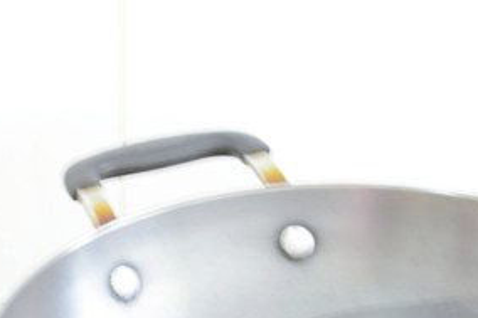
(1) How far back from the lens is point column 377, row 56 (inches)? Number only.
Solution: 46.5
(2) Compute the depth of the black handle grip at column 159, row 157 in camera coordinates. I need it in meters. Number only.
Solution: 1.040
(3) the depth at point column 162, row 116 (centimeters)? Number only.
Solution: 112.6
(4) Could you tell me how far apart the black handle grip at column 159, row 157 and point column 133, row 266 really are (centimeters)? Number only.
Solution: 5.4
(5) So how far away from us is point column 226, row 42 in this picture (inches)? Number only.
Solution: 44.4
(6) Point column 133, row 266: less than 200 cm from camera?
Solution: yes
